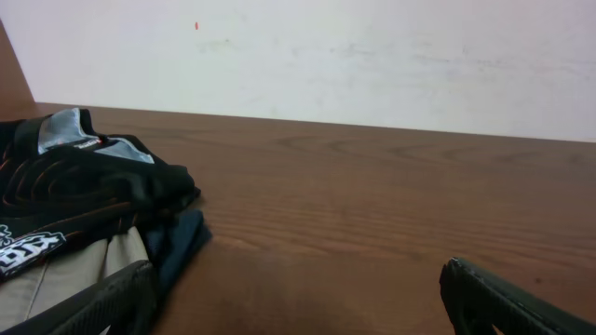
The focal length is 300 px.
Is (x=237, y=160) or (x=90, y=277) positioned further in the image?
(x=237, y=160)

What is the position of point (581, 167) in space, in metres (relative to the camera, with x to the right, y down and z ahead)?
(0.494, -0.002, 0.525)

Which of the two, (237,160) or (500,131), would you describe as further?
(500,131)

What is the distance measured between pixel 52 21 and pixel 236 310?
0.619 metres

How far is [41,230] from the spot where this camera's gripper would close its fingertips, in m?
0.179

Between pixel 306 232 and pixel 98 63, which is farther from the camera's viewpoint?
pixel 98 63

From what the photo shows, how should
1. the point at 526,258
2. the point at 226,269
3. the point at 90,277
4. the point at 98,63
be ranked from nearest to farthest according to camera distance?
the point at 90,277, the point at 226,269, the point at 526,258, the point at 98,63

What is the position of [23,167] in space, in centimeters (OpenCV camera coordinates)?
(-21.4, 0.0, 23.2)

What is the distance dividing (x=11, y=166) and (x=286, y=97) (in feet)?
1.394

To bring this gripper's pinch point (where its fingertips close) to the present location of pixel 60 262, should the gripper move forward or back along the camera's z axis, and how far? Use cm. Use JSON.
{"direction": "forward", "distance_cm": 9.8}

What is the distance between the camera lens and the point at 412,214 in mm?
386

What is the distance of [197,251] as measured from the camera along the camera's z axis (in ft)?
1.022

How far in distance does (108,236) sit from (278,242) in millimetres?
164

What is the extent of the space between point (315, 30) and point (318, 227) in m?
0.352

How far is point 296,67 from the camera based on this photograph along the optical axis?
1.828ft

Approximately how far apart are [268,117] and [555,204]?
48.9 cm

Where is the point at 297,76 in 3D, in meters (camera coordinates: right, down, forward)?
(-0.005, -0.171, 0.566)

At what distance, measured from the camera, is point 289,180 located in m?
0.432

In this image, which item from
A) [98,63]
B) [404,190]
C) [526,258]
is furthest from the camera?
[98,63]

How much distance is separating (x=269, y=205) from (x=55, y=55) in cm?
53.6

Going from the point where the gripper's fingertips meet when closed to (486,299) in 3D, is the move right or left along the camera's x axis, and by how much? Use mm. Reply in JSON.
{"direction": "right", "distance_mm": 47}

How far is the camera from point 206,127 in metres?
0.564

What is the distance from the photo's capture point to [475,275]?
80 mm

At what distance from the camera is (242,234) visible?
337mm

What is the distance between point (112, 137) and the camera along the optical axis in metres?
0.326

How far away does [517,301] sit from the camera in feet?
0.214

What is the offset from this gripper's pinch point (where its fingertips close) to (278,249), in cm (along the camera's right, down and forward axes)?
(-2.2, 5.3, 22.6)
